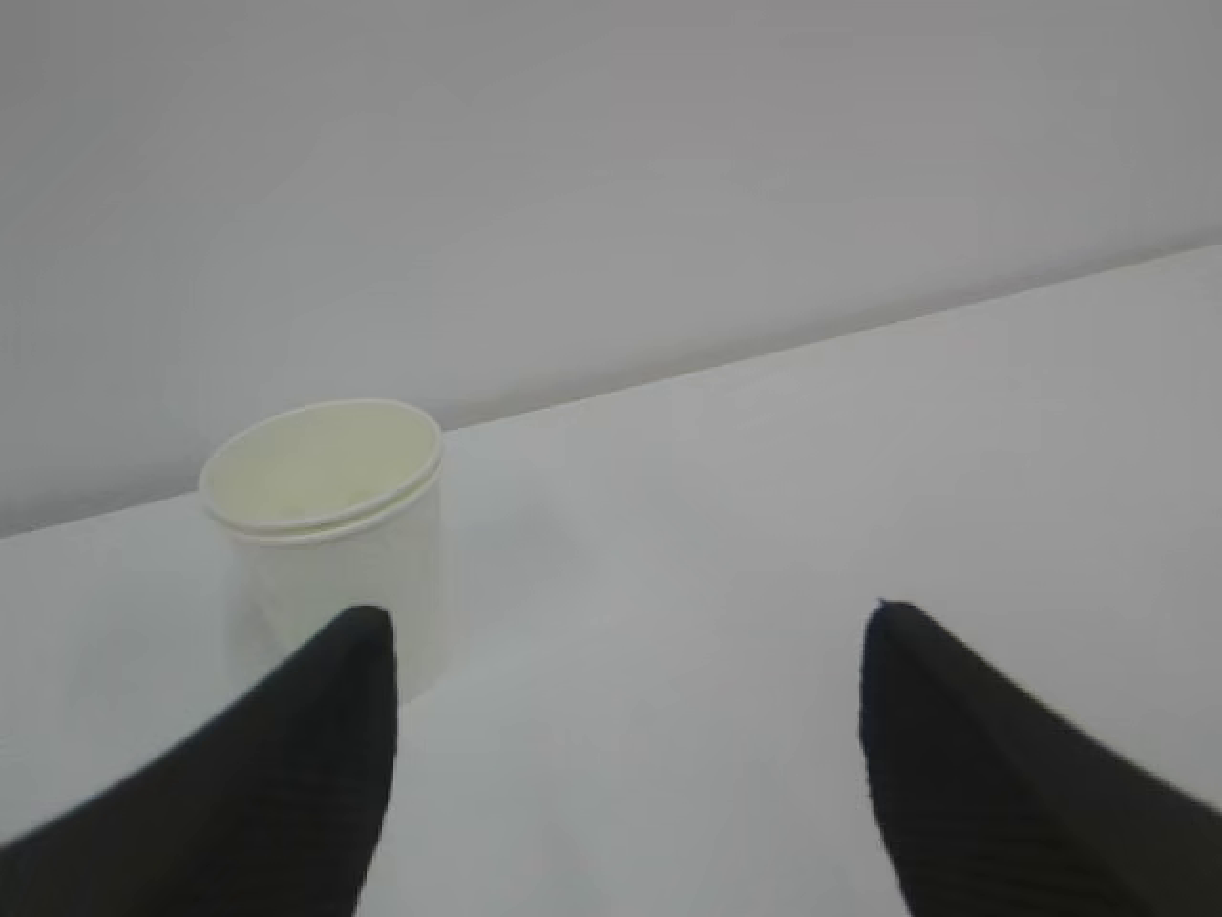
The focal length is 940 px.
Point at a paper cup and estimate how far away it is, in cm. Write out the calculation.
Location: (308, 520)
Edge pixels: (235, 553), (439, 548)
Span in pixels = sqrt((439 - 235)^2 + (553 - 548)^2) = 204 px
True span: about 5.6 cm
Distance from the camera = focal length * true span / span in pixels = 940 * 5.6 / 204 = 25.8 cm
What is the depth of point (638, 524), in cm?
37.4
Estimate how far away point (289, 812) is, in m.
0.082
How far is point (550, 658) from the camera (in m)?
0.313
